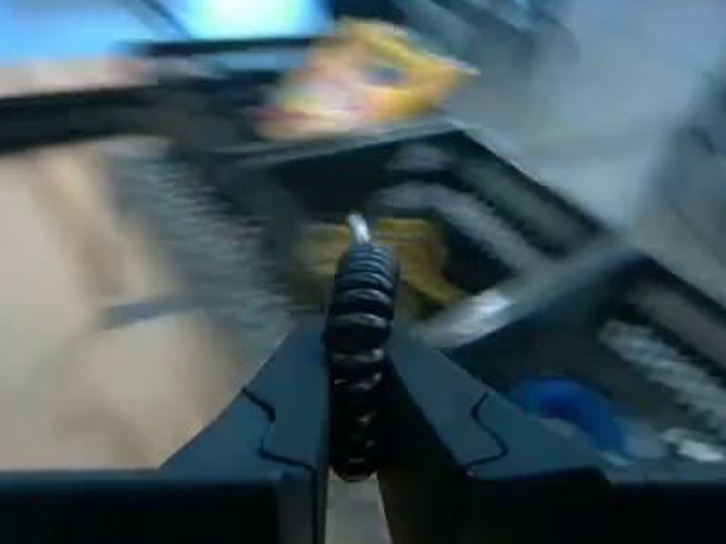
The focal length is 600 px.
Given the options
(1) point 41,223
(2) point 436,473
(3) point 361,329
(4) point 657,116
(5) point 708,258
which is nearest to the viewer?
(2) point 436,473

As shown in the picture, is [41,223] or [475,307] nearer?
[475,307]

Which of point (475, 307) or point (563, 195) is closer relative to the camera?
point (475, 307)

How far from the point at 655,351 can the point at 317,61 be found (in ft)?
0.816

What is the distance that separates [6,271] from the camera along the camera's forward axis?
1.318 feet

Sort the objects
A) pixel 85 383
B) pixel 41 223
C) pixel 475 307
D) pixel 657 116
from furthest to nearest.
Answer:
pixel 657 116 > pixel 41 223 > pixel 85 383 > pixel 475 307

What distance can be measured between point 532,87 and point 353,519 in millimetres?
3320

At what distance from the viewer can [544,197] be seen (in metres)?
0.326

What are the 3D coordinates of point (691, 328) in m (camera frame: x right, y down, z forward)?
(0.149, 0.025, 0.289)

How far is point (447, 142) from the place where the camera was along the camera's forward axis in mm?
337

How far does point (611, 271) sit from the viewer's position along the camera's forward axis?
0.275m

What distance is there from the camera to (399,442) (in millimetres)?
82

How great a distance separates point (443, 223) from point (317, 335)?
9.78 inches

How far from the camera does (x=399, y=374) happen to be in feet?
0.272

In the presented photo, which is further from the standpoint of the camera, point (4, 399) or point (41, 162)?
point (41, 162)

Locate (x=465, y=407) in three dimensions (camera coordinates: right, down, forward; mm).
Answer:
(12, 16, 73)

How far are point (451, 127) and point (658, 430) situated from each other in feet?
0.590

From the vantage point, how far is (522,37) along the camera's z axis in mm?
3672

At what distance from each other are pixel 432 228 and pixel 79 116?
39.3 centimetres

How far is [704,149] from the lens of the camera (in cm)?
277.6

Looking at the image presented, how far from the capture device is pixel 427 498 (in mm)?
72

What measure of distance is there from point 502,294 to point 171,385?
23.2 cm

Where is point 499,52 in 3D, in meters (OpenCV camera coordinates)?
(0.792, -1.294, 3.556)
